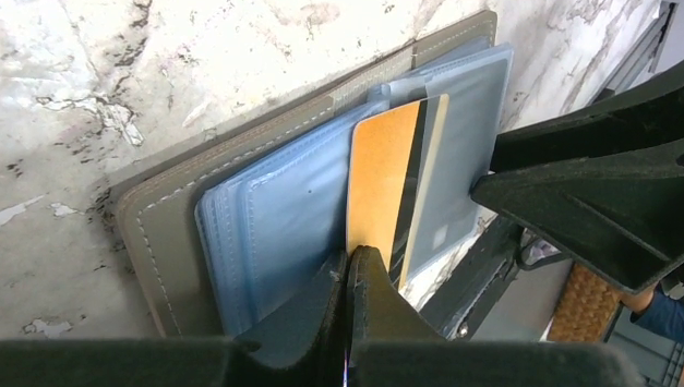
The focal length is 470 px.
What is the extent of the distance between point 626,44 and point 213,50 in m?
0.469

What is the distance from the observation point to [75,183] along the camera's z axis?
8.7 cm

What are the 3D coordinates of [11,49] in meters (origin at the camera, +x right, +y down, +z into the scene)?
(-0.048, -0.021, 0.072)

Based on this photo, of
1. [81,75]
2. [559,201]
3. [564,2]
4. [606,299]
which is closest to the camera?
[81,75]

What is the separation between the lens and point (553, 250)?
0.388 m

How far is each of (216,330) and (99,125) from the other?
5.9 centimetres

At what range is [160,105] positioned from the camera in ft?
0.308

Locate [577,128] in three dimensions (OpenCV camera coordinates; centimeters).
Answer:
(10.2, -2.8, 19.7)

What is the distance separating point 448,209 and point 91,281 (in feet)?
0.448

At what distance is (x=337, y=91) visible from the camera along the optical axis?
0.427ft

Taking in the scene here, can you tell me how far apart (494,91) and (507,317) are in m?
0.361

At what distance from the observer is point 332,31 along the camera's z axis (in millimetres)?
122

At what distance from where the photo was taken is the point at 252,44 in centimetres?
10.4

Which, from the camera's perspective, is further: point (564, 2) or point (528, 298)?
point (528, 298)

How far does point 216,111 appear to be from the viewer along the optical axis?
0.343 ft

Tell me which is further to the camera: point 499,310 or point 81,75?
point 499,310

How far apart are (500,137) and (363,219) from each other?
0.324ft

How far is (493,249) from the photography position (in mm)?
334

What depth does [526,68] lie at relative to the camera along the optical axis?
24.6 cm

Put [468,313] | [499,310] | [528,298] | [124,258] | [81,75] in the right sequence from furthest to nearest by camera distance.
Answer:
1. [528,298]
2. [499,310]
3. [468,313]
4. [124,258]
5. [81,75]

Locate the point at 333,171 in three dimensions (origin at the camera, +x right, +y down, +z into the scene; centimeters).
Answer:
(-0.2, -0.6, 12.7)

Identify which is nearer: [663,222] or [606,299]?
[663,222]

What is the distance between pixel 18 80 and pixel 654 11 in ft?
1.958
